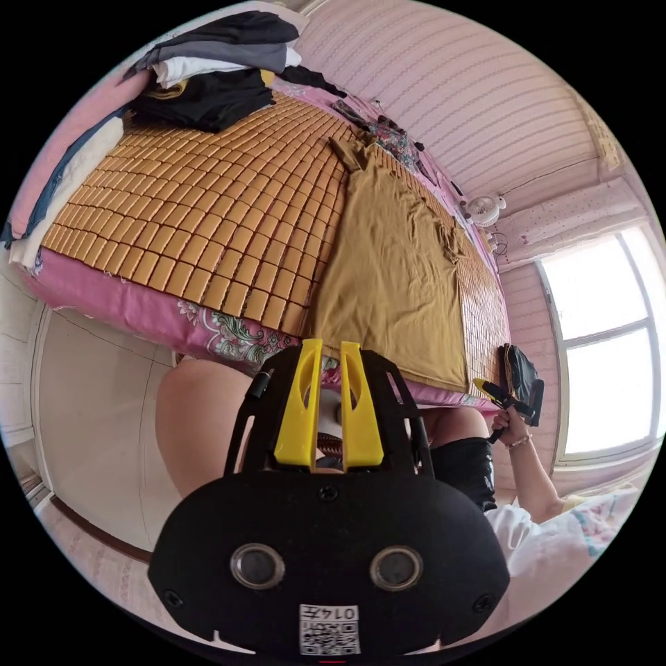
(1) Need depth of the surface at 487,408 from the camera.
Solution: 25.5 in
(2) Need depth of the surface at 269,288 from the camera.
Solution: 8.2 in
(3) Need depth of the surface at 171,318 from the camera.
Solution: 6.5 in
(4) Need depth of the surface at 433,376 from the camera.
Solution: 13.8 in
